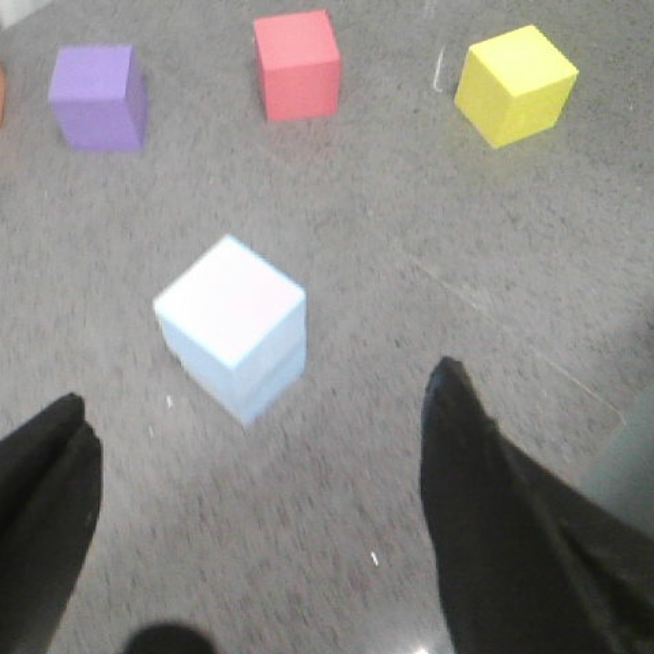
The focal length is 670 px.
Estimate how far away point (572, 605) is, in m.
0.070
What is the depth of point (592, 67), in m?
0.598
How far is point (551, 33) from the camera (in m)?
0.620
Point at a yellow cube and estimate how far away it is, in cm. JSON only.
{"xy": [517, 78], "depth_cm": 50.9}
